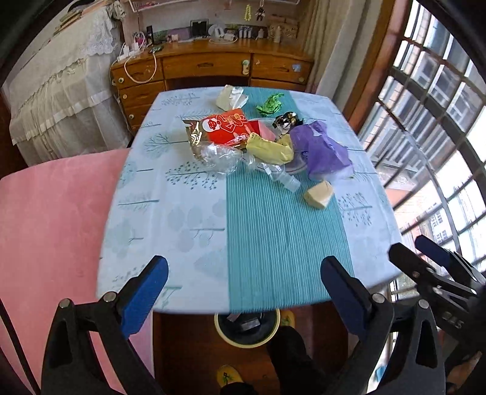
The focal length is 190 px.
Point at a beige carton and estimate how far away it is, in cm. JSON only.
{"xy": [319, 194], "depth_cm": 33.9}
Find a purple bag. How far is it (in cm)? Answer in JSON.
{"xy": [322, 149], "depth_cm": 33.4}
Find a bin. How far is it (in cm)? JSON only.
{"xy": [247, 328], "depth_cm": 74.4}
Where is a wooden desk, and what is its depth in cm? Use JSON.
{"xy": [213, 65], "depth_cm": 78.9}
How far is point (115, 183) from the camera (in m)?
0.492
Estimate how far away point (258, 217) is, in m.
0.332
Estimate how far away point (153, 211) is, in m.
0.323
